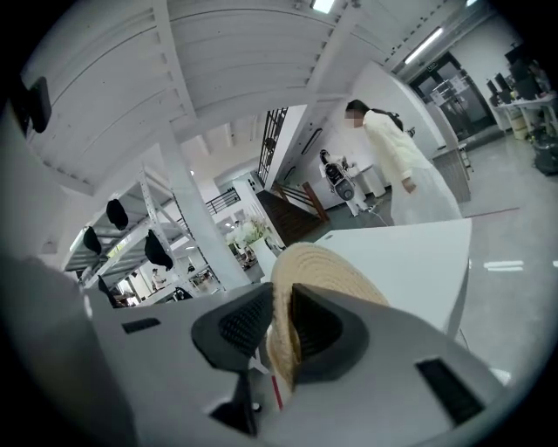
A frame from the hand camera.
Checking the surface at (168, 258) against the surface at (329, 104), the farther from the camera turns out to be the surface at (329, 104).
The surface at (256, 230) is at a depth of 0.55 m.
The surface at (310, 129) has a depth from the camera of 3.30 m.
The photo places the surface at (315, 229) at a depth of 3.57 m.
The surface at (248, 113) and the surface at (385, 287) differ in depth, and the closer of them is the surface at (385, 287).
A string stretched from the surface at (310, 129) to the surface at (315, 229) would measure 2.86 m.
